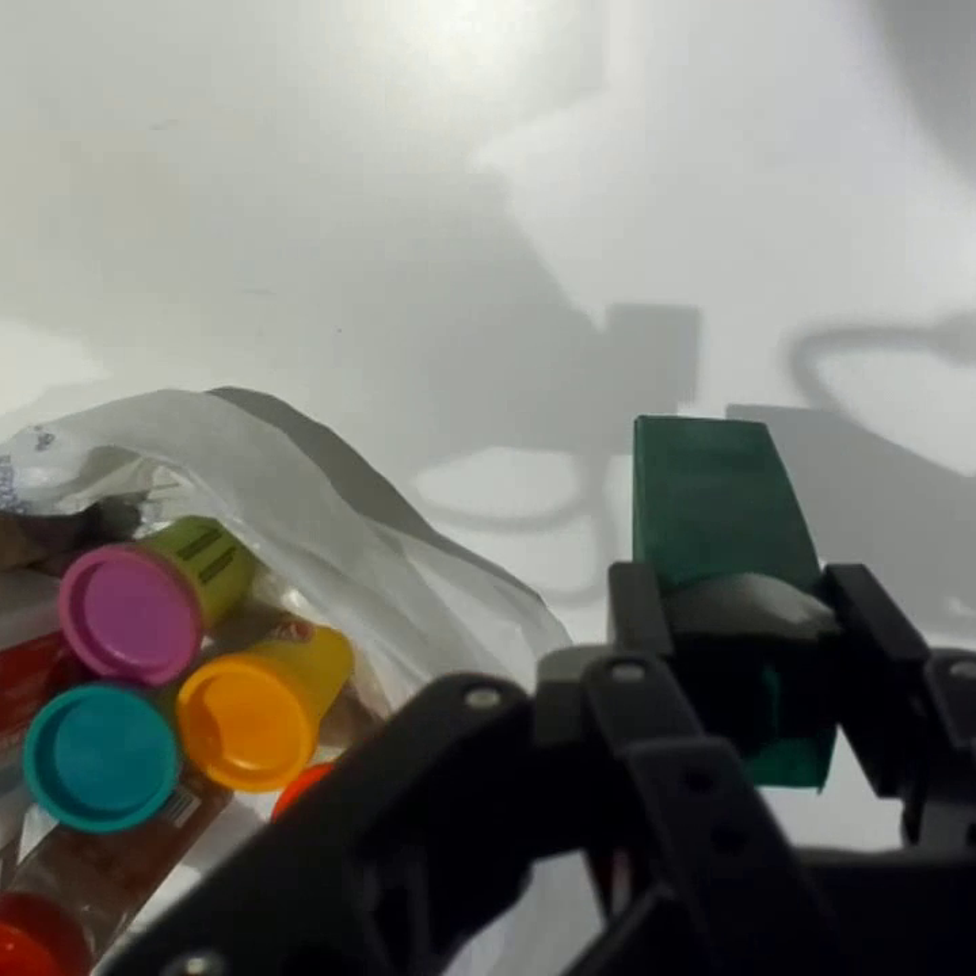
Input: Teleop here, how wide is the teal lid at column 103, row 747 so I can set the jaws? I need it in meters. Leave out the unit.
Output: 0.051
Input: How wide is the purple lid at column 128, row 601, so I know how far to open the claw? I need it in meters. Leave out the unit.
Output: 0.051
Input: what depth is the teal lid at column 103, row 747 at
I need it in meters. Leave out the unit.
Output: 0.338
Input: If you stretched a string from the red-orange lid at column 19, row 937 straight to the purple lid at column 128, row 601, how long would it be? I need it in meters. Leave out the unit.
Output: 0.113
